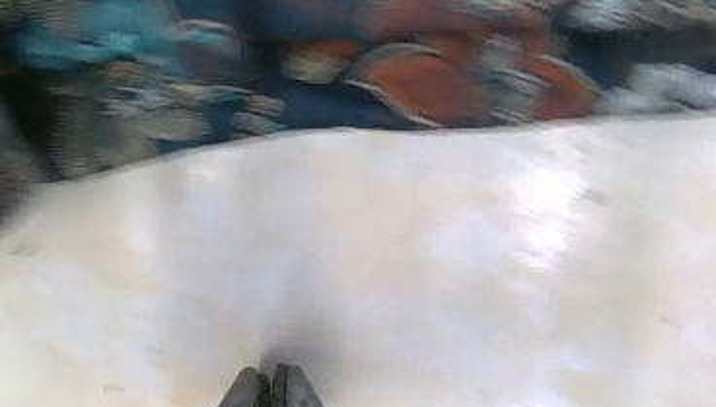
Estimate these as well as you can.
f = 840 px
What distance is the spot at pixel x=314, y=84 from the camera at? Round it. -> About 0.13 m.
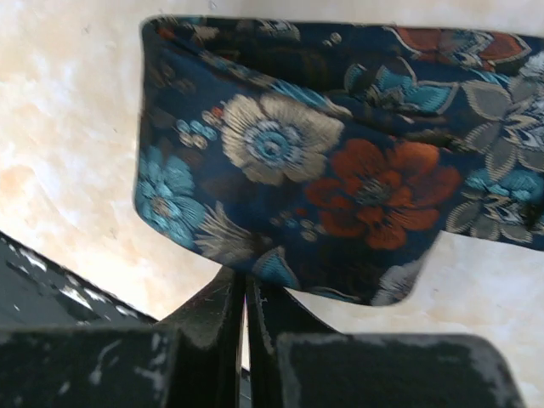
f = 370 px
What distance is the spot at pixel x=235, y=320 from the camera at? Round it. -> About 0.08 m.
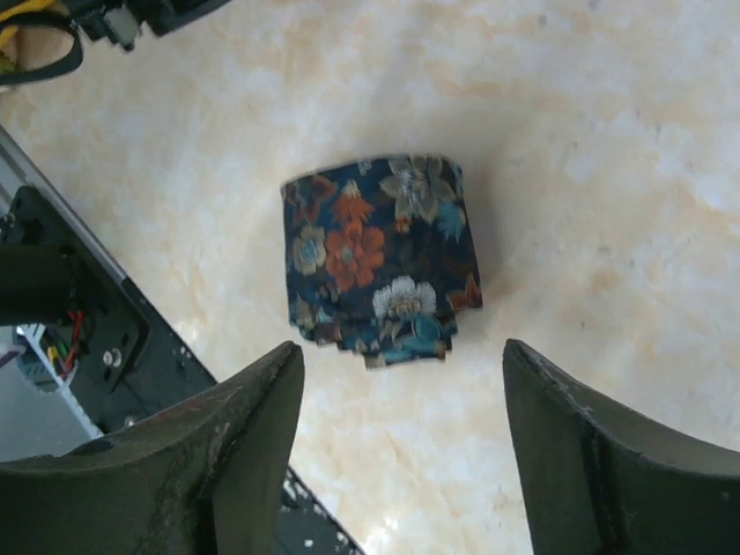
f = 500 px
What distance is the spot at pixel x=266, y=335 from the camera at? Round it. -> About 0.33 m.
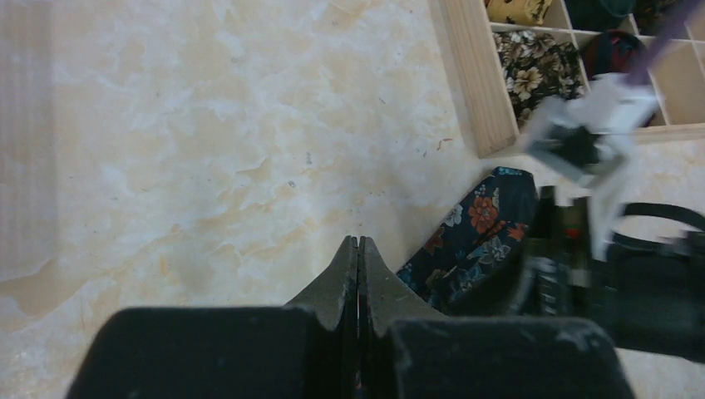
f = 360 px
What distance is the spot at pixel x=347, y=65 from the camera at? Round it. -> About 0.32 m.
